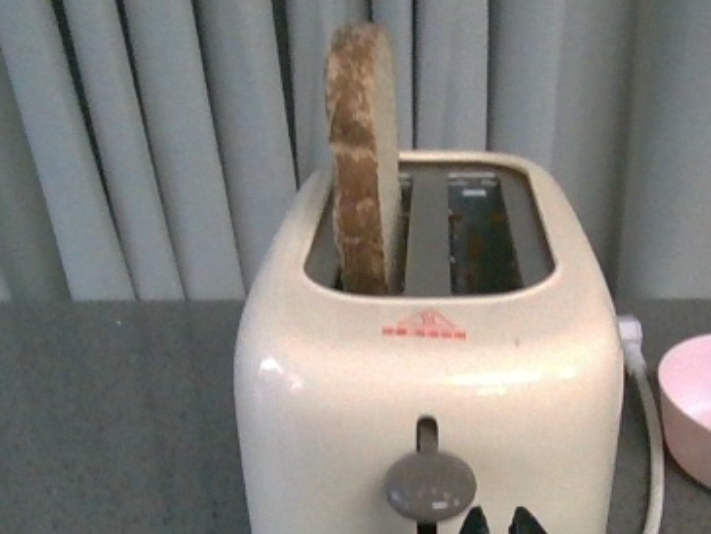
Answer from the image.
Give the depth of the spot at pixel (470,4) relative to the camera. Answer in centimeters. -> Its depth is about 51.1 centimetres.
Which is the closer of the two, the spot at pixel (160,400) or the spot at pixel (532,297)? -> The spot at pixel (532,297), I think.
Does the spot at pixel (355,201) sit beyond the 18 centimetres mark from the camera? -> yes
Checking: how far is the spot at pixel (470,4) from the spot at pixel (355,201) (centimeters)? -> Somewhere around 27.7 centimetres.
